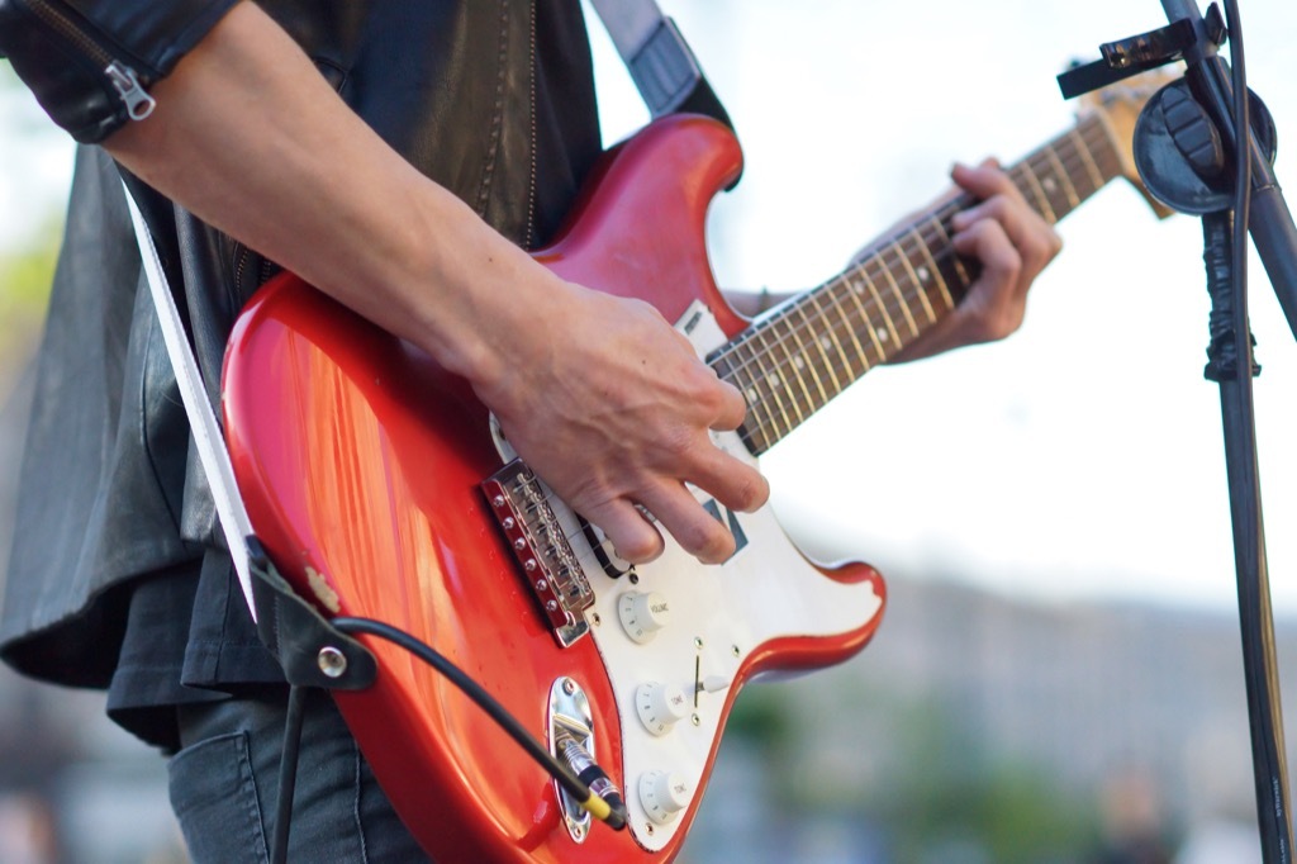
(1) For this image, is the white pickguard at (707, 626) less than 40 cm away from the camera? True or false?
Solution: false
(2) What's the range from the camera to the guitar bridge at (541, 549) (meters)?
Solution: 0.814 m
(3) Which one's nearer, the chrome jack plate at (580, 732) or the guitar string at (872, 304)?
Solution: the chrome jack plate
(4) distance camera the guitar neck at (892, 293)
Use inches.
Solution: 43.3 in
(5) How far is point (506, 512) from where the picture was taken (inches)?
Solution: 31.8 in
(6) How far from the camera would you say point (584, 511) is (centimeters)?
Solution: 82.0 cm
